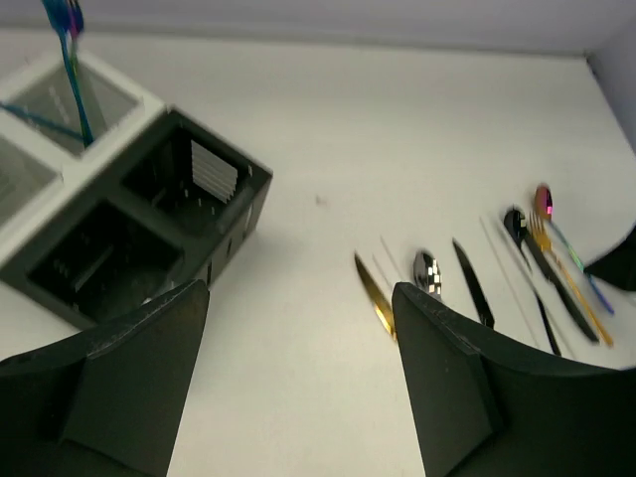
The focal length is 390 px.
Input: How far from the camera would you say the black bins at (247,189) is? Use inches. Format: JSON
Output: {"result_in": 12.8}
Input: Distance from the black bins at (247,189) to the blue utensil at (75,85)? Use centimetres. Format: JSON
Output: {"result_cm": 17.4}
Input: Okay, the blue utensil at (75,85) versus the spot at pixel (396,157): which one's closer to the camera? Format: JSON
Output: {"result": "blue utensil at (75,85)"}
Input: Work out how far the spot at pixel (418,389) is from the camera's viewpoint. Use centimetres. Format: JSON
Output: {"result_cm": 11.4}
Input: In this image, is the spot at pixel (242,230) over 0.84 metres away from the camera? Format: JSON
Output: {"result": false}
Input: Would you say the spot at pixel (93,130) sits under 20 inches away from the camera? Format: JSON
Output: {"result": true}
